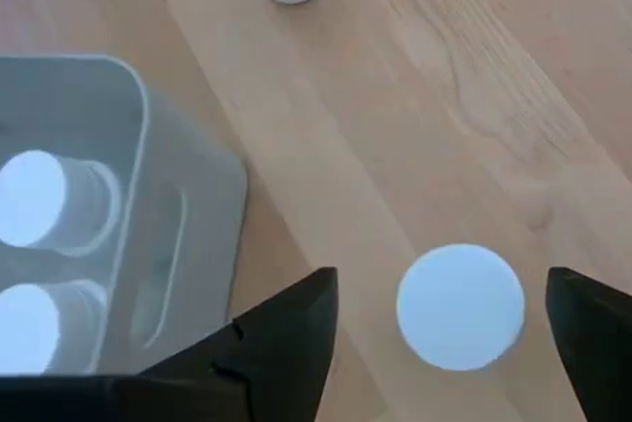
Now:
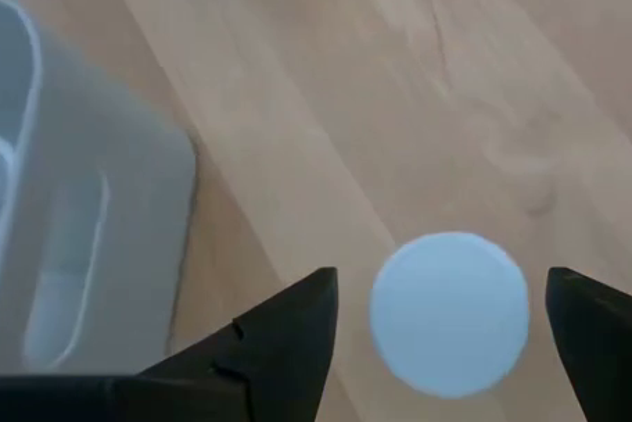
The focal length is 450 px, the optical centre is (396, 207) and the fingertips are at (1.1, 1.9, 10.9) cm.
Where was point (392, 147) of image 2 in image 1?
[413, 170]
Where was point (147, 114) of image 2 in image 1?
[213, 140]
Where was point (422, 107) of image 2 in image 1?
[438, 136]
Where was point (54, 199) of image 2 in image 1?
[153, 213]
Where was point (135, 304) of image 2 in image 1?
[202, 294]
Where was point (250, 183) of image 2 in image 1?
[291, 197]
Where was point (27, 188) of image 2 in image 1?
[138, 207]
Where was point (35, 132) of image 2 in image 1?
[145, 163]
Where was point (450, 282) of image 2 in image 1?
[462, 285]
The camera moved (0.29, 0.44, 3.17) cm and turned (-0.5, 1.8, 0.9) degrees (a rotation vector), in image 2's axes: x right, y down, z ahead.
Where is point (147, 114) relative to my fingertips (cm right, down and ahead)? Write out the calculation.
Match in image 1: (213, 140)
Lens distortion: small
With the camera's turn undone = (213, 140) rotated by (0.5, -1.8, -0.9) degrees = (195, 138)
Parallax in x = 195 − 147 = 48 px
Pixels from centre = 195 − 396 = -201 px
Depth = (focal length × move right − pixels from centre × move ahead) ÷ parallax = (450 × 0.29 − (-201) × 3.17) ÷ 48 = (130.5 − (-637.17)) ÷ 48 = 767.67 ÷ 48 = 16.0 cm
Right of the camera = (x − centre x) × depth ÷ focal length = (147 − 396) × 16.0 ÷ 450 = -8.9 cm
Down from the camera = (y − centre y) × depth ÷ focal length = (114 − 207) × 16.0 ÷ 450 = -3.3 cm
Offset = (right, down, depth) − fingertips = (-8.9, -3.3, 16.0) − (1.1, 1.9, 10.9) = (-10.0, -5.2, 5.1) cm
Would the fingertips close on that exact spot? no
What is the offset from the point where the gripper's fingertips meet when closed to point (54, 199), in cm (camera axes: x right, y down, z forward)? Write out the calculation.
Match in image 1: (153, 213)
Lens distortion: small
With the camera's turn undone = (153, 213) rotated by (0.5, -1.8, -0.9) degrees = (135, 213)
Parallax in x = 135 − 54 = 81 px
Pixels from centre = 135 − 396 = -261 px
Depth = (focal length × move right − pixels from centre × move ahead) ÷ parallax = (450 × 0.29 − (-261) × 3.17) ÷ 81 = (130.5 − (-827.37)) ÷ 81 = 957.87 ÷ 81 = 11.8 cm
Right of the camera = (x − centre x) × depth ÷ focal length = (54 − 396) × 11.8 ÷ 450 = -9.0 cm
Down from the camera = (y − centre y) × depth ÷ focal length = (199 − 207) × 11.8 ÷ 450 = -0.2 cm
Offset = (right, down, depth) − fingertips = (-9.0, -0.2, 11.8) − (1.1, 1.9, 10.9) = (-10.1, -2.1, 0.9) cm
Would the fingertips close on that exact spot? no
